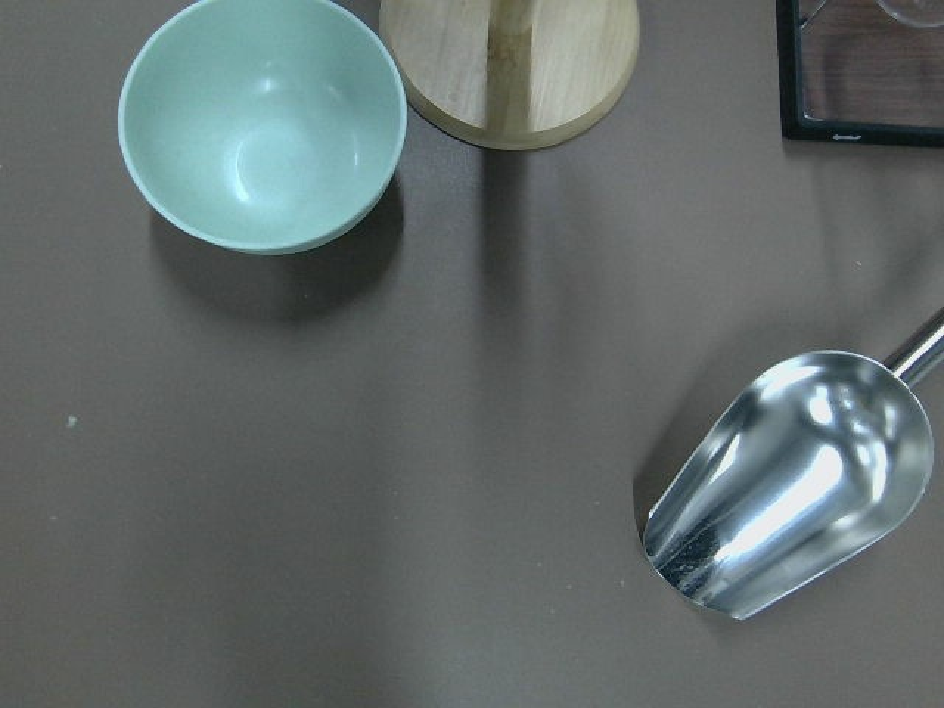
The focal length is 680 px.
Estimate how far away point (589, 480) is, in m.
0.361
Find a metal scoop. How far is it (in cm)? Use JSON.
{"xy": [817, 457], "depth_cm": 34.8}
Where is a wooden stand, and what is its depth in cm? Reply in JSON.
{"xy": [509, 74], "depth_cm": 38.3}
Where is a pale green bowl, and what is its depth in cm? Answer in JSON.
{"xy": [263, 109], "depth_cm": 36.9}
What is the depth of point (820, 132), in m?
0.392
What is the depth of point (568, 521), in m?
0.357
